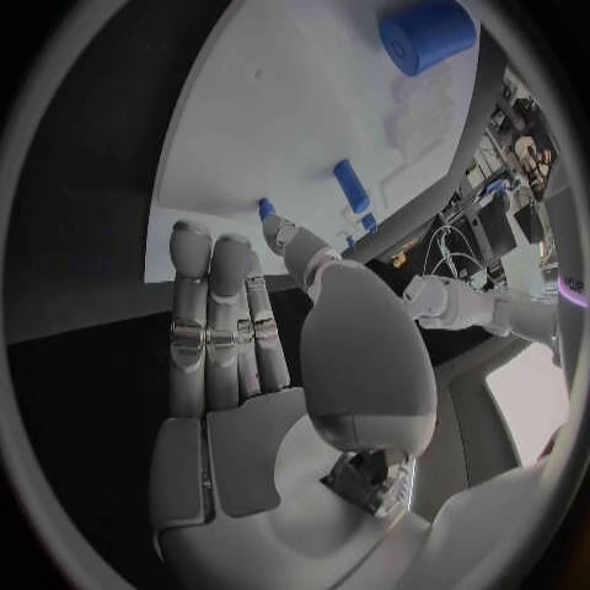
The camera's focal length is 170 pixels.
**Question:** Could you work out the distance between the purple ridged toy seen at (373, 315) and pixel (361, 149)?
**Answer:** not in view

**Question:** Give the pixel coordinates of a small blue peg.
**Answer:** (353, 187)

